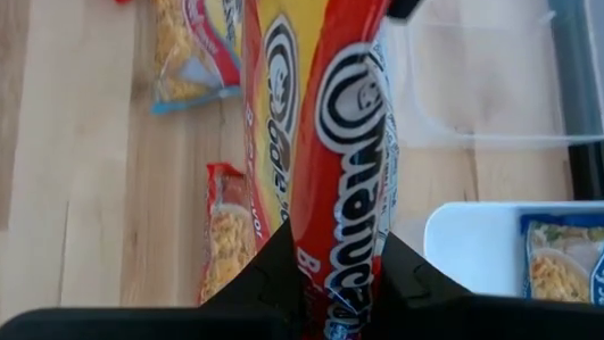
Q1. So how much further back is pixel (x=454, y=88) than pixel (x=594, y=250), then, in inches? Answer in a sentence.
A1. The additional distance from the camera to pixel (x=454, y=88), beyond pixel (x=594, y=250), is 2.6 inches.

Q2. So how much further back is pixel (x=229, y=224) than pixel (x=308, y=297), then, in inches? Answer in a sentence.
A2. The additional distance from the camera to pixel (x=229, y=224), beyond pixel (x=308, y=297), is 7.9 inches.

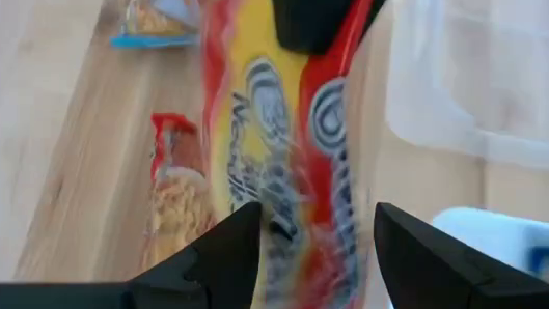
Q3. So how much further back is pixel (x=358, y=83) than pixel (x=189, y=145), then, in inches? Answer in a sentence.
A3. The additional distance from the camera to pixel (x=358, y=83), beyond pixel (x=189, y=145), is 2.1 inches.

